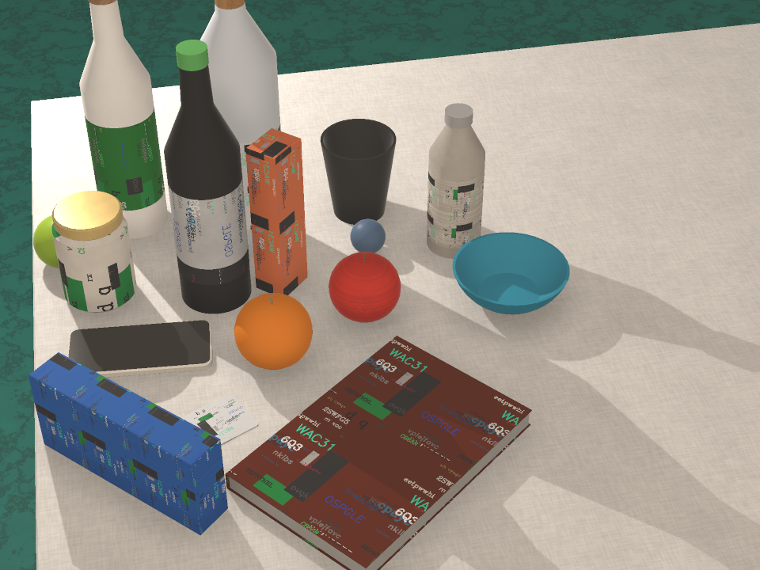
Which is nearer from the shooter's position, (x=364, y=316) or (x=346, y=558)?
(x=346, y=558)

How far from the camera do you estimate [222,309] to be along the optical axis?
4.655 feet

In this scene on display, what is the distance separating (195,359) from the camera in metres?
1.353

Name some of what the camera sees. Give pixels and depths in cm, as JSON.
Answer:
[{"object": "bowl", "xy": [511, 271], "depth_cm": 146.7}, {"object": "cup", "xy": [359, 177], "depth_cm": 148.9}]

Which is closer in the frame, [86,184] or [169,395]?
[169,395]

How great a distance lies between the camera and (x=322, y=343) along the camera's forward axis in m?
1.384

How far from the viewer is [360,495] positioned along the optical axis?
3.924 ft

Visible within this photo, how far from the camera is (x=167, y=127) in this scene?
1.704 meters

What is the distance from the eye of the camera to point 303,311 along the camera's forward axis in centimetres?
133.2

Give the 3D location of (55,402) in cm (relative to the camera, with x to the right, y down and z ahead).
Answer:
(-29.7, 10.7, 121.2)

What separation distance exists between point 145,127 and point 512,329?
454 mm

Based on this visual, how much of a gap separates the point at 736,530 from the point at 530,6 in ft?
7.933

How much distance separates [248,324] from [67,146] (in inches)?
19.46

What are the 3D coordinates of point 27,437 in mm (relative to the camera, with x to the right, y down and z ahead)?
(-595, 257, 2238)

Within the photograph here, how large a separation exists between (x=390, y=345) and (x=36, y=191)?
1.700 feet

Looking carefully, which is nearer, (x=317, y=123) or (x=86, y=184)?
(x=86, y=184)

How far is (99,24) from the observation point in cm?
137.4

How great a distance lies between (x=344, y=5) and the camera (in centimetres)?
342.7
